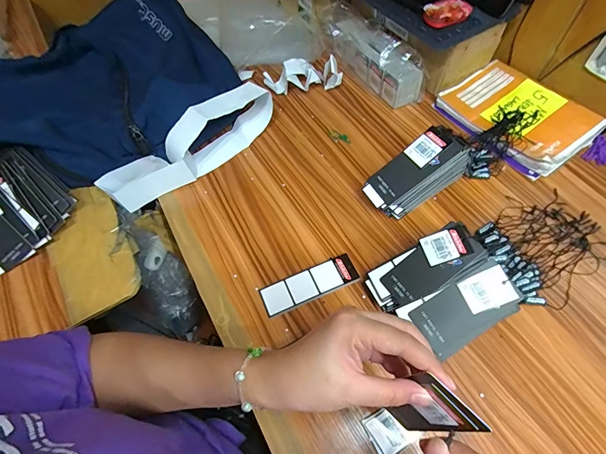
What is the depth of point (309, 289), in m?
0.413
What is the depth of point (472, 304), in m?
0.358
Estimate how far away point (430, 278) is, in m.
0.382
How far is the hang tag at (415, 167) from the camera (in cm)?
43.2
